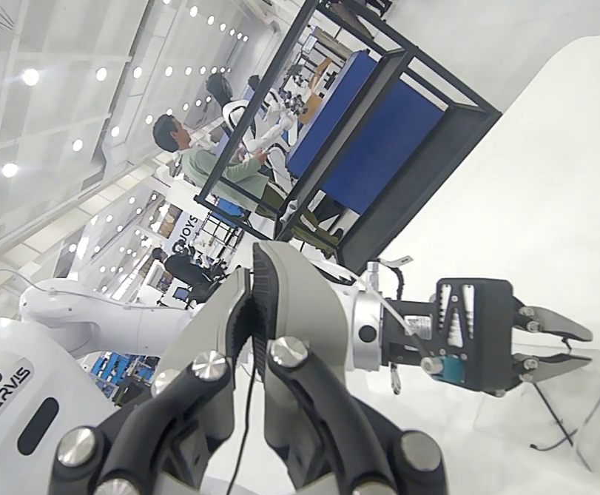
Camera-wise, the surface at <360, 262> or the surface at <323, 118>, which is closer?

surface at <360, 262>

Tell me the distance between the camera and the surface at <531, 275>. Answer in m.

0.44

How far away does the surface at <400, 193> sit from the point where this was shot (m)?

1.53

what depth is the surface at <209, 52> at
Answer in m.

5.81

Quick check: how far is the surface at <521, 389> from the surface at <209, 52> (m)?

6.62

